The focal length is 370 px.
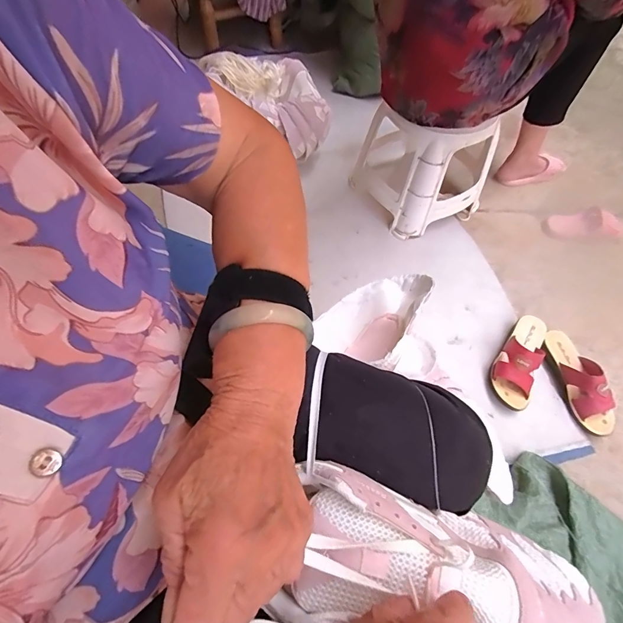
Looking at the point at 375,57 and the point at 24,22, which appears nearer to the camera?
the point at 24,22

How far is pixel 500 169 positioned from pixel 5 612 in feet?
4.252

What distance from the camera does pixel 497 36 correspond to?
587mm

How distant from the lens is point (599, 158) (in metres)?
1.225

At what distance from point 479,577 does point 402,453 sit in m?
0.093

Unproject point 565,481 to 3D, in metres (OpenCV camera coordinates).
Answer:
(0.475, 0.317, 0.689)

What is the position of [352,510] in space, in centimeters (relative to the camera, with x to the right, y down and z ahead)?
(3.1, 14.8, 27.6)

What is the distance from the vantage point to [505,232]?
106.5 centimetres

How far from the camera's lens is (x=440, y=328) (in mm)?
867

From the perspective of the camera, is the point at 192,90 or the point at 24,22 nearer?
the point at 24,22

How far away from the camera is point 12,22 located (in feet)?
0.473

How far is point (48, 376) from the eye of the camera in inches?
7.02

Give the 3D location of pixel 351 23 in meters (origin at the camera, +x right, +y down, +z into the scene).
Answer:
(0.129, -0.914, 1.175)

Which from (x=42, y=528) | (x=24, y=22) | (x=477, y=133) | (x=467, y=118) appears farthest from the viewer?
(x=477, y=133)

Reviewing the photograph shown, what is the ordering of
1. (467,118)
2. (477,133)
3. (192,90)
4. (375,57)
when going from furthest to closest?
(375,57) > (477,133) > (467,118) > (192,90)

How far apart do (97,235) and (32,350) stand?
0.210ft

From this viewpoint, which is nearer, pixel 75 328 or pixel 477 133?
pixel 75 328

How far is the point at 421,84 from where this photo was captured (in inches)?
27.23

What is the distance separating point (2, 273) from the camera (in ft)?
0.532

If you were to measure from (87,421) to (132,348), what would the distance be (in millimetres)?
42

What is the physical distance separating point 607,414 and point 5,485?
974 mm

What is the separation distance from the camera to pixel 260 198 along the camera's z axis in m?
0.252

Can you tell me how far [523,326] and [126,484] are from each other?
2.831ft
